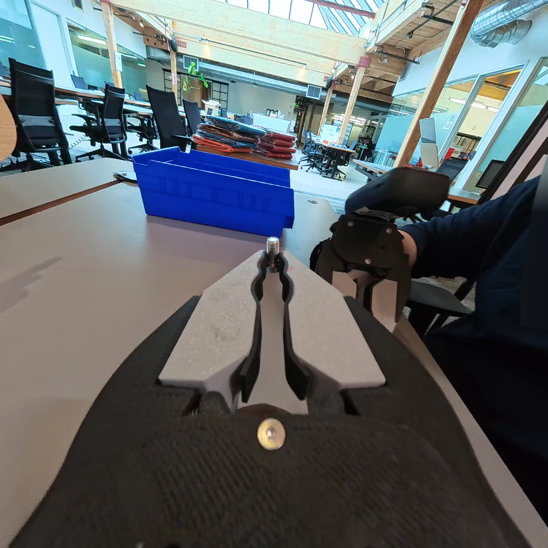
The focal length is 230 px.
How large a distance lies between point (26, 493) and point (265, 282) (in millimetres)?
259

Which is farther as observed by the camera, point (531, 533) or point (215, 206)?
point (215, 206)

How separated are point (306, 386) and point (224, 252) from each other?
329 mm

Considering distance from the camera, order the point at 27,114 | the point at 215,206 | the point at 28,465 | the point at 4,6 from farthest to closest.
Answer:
the point at 4,6
the point at 27,114
the point at 215,206
the point at 28,465

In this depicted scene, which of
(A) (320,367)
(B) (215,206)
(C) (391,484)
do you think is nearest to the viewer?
(C) (391,484)

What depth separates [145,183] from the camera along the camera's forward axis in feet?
1.323

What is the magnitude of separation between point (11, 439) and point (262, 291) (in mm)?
182

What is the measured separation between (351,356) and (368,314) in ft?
0.073

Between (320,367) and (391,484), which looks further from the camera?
(320,367)

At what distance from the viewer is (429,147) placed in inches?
89.77

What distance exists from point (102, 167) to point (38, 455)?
753 millimetres

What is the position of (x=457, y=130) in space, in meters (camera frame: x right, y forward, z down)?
(3.401, 4.264, -2.665)

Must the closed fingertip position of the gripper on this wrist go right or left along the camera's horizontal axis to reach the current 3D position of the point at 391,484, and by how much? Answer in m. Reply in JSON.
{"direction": "right", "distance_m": 0.022}

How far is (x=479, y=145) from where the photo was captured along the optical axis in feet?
12.571

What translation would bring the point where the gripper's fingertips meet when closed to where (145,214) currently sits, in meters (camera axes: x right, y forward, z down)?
(-0.247, 0.290, -0.100)

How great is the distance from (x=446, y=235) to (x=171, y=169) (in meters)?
0.485

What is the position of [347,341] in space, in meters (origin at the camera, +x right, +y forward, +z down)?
(0.024, 0.076, 0.022)

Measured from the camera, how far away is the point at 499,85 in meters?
3.986

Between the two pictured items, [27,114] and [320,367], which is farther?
[27,114]

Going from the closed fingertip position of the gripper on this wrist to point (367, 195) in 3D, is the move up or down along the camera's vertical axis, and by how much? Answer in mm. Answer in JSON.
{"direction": "up", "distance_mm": 53}

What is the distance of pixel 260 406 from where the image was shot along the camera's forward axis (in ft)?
0.602

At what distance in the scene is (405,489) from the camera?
42 mm

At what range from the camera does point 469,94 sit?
13.226ft

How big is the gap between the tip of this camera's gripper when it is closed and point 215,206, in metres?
0.313

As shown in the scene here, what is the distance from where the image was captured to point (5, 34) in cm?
428.2

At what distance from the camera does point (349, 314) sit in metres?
0.087

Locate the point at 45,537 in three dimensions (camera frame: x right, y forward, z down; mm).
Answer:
(-39, 40, 45)
